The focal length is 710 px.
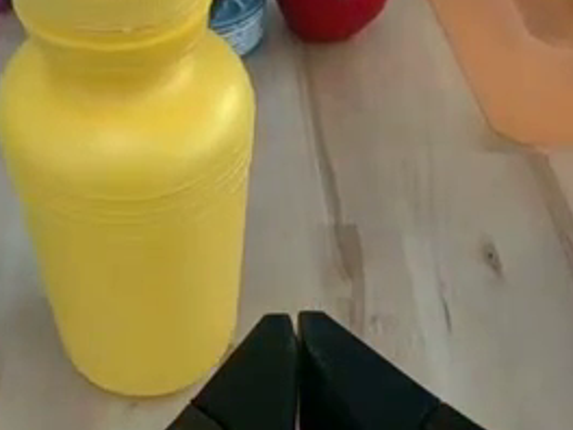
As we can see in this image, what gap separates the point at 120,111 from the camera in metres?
0.180

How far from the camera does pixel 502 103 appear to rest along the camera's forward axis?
37.3 cm

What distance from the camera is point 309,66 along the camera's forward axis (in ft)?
1.349

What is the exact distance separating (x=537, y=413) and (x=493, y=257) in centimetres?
7.7

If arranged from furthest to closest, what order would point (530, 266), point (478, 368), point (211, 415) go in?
point (530, 266) → point (478, 368) → point (211, 415)

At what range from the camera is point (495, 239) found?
342 millimetres

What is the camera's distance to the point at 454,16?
16.59 inches

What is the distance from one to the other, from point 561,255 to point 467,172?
0.062 metres

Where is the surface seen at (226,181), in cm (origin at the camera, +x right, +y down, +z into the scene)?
(-1.7, -0.9, 20.1)

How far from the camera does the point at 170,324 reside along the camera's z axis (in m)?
0.245

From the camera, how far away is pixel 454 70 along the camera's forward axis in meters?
0.420

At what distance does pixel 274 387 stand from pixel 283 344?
14mm

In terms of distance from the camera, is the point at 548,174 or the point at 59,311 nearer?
the point at 59,311

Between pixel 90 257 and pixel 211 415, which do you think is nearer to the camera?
pixel 211 415

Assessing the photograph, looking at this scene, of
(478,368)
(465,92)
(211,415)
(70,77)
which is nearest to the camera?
(211,415)

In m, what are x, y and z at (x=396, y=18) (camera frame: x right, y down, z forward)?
(0.068, -0.122, 0.448)

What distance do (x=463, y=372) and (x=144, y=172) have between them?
0.173m

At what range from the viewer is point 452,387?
11.42 inches

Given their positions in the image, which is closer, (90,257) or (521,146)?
(90,257)

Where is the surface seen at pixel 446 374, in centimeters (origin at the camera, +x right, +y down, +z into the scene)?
(6.5, 6.6, 29.3)

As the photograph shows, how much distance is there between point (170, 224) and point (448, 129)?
0.227m

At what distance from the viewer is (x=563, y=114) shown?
369 mm

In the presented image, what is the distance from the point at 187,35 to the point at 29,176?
62 mm
